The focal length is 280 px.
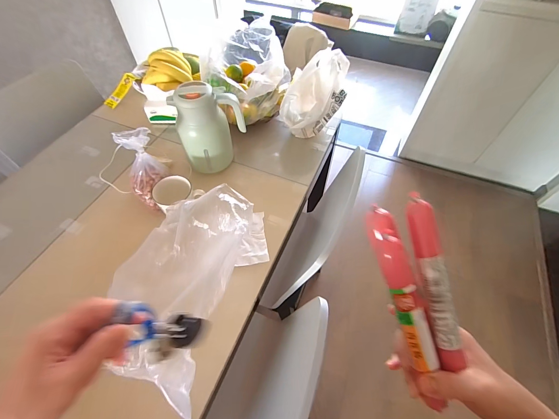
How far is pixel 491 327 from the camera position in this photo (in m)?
1.302

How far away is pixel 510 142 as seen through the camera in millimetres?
1661

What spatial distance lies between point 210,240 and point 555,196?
216.6 centimetres

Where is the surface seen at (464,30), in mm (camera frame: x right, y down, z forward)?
(863, -837, 1289)

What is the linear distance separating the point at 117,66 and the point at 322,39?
5.541ft

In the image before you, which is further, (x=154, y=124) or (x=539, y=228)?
(x=539, y=228)

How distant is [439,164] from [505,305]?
84.2 centimetres

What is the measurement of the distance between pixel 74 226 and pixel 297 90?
707 mm

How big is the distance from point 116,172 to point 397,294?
849 mm

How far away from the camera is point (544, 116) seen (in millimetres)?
1474

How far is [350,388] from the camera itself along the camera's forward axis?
1173 mm

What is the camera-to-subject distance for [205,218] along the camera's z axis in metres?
0.554

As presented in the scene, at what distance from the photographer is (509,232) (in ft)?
5.327

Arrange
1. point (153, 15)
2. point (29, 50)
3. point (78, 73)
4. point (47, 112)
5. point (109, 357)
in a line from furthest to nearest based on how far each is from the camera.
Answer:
point (153, 15), point (29, 50), point (78, 73), point (47, 112), point (109, 357)

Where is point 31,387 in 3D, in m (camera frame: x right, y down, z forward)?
(-0.167, 0.120, 0.186)

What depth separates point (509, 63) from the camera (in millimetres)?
1350

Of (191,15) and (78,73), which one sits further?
(191,15)

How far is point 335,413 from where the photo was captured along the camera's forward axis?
1142mm

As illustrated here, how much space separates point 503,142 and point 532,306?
3.105ft

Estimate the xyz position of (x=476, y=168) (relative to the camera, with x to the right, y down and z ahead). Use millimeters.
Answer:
(1310, -276, 1845)

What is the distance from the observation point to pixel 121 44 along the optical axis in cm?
199.8

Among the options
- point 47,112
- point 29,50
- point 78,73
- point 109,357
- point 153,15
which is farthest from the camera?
point 153,15

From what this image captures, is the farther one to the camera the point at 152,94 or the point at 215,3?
the point at 215,3
